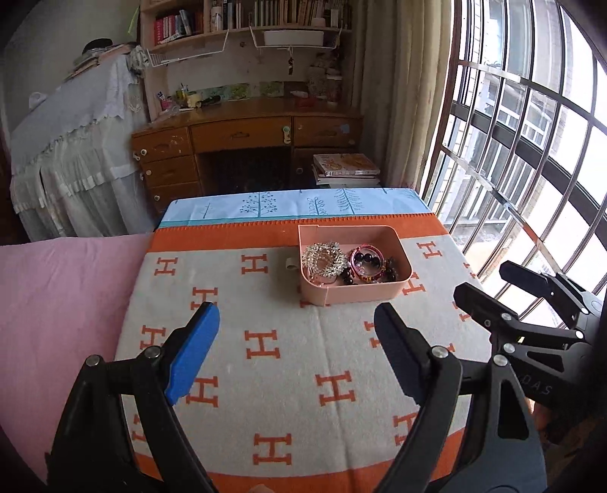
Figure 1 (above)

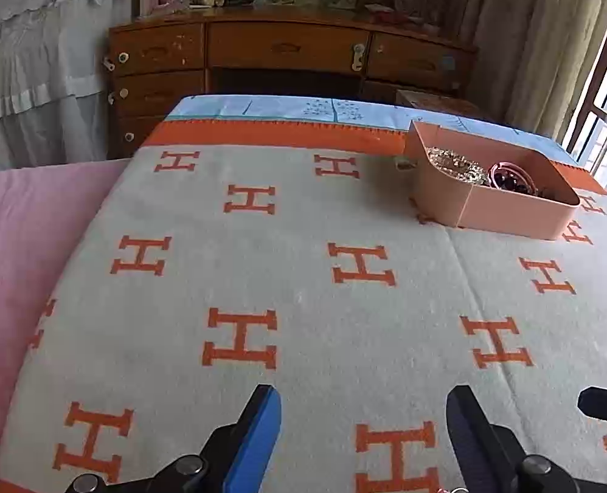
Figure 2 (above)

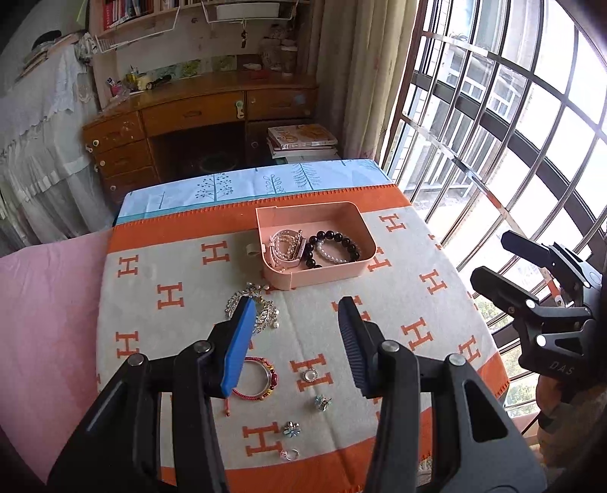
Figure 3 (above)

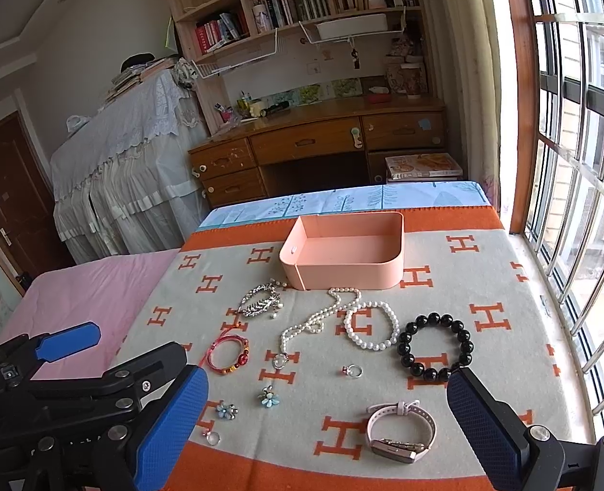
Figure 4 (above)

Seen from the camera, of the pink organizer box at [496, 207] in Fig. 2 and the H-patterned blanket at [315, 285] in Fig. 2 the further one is the pink organizer box.
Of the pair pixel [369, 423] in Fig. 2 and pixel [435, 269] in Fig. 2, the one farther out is pixel [435, 269] in Fig. 2.
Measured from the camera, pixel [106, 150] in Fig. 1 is 846 mm away.
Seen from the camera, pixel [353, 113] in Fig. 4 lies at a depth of 1113 mm.
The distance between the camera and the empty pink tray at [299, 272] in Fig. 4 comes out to 413 mm.
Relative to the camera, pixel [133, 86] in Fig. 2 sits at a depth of 1091 mm.
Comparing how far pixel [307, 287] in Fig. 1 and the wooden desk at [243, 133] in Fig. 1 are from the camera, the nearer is pixel [307, 287] in Fig. 1.
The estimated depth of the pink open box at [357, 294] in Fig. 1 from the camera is 330 mm.
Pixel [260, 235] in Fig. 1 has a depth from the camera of 457 mm.
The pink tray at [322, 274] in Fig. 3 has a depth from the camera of 338 mm.
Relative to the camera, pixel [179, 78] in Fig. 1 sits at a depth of 1141 mm.
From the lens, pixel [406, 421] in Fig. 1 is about 206 mm away.
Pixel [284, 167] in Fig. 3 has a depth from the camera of 555 mm.
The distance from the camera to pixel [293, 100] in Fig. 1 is 1209 mm.
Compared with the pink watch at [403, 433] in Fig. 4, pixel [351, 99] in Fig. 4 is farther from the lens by 1197 mm.
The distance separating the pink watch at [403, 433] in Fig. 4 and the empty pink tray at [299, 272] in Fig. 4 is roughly 253 mm.
